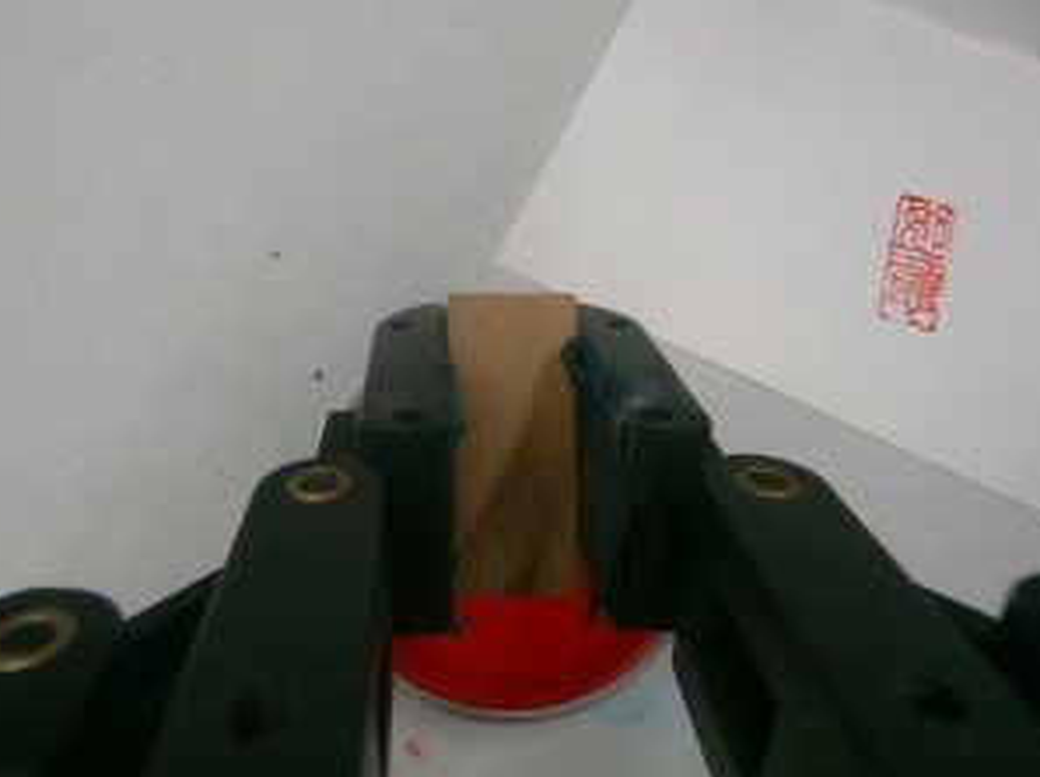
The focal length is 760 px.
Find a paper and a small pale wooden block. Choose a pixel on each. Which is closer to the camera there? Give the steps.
Paper: at (831, 166), depth: about 18.2 cm
Small pale wooden block: at (509, 330), depth: about 10.3 cm
Comparison: 10.3 < 18.2
Answer: small pale wooden block
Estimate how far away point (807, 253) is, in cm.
17.7
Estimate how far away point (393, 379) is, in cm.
9.3
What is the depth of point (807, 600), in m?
0.063
